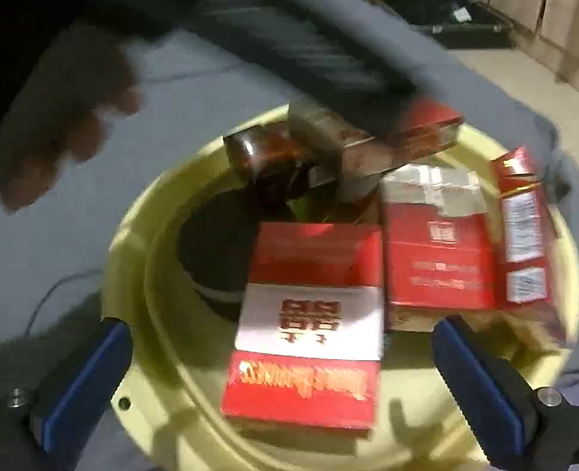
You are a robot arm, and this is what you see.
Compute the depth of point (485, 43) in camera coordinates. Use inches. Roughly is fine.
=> 61 in.
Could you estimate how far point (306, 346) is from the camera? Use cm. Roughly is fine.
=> 14 cm.
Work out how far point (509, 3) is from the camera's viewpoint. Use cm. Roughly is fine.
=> 152 cm.
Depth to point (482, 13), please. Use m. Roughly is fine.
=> 1.57 m.
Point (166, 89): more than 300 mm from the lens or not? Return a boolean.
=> True
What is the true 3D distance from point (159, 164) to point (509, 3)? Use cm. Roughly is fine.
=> 217 cm.
